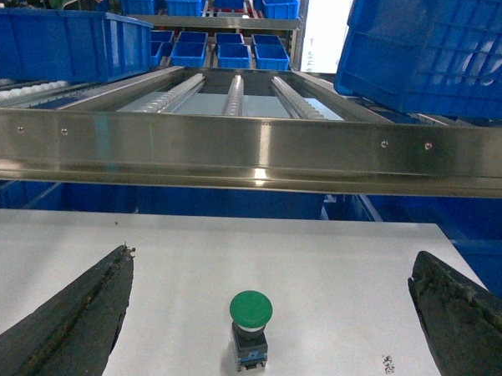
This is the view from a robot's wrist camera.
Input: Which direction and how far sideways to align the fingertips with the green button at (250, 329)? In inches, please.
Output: Left 0.1 inches.
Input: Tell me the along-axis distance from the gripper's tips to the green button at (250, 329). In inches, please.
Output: 4.0 inches.
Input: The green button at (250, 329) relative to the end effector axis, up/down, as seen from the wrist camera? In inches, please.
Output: Down 6.9 inches.
